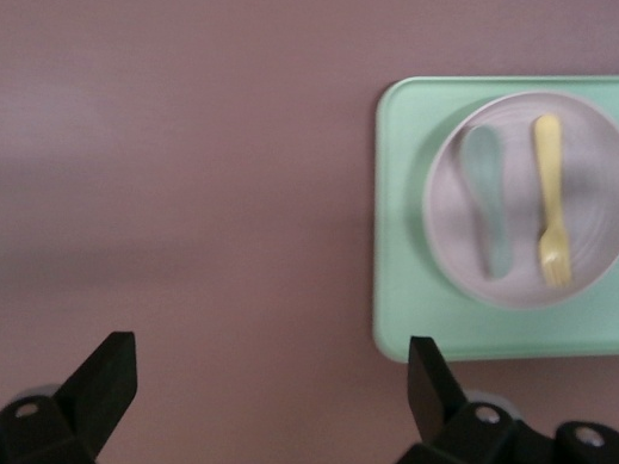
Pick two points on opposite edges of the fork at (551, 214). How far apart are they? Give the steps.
Real size ≈ 15.7 cm
Edge pixels: (546, 115), (556, 286)
Apparent size = sqrt((556 - 546)^2 + (286 - 115)^2) = 171 px
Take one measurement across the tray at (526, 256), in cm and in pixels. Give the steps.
Real size ≈ 26.6 cm
Edge pixels: (526, 78), (526, 357)
Apparent size = 357 - 78 = 279 px
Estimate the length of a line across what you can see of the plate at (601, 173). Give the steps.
Real size ≈ 19.6 cm
Edge pixels: (531, 92), (531, 308)
Apparent size = 308 - 92 = 216 px
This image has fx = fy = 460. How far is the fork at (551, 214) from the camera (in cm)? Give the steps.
Distance from the camera = focal length * real size / apparent size = 460 * 15.7 / 171 = 42.2 cm
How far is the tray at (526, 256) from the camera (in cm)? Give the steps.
Distance from the camera = focal length * real size / apparent size = 460 * 26.6 / 279 = 43.9 cm
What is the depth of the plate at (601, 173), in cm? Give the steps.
Distance from the camera = focal length * real size / apparent size = 460 * 19.6 / 216 = 41.7 cm
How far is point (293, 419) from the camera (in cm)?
45.0
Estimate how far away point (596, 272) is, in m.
0.420
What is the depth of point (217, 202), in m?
0.423
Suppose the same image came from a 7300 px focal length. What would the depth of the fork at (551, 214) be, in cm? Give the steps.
Distance from the camera = focal length * real size / apparent size = 7300 * 15.7 / 171 = 670.2 cm
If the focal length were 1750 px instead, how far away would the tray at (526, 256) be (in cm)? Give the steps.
Distance from the camera = focal length * real size / apparent size = 1750 * 26.6 / 279 = 166.8 cm
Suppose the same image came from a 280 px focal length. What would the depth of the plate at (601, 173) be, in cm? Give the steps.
Distance from the camera = focal length * real size / apparent size = 280 * 19.6 / 216 = 25.4 cm
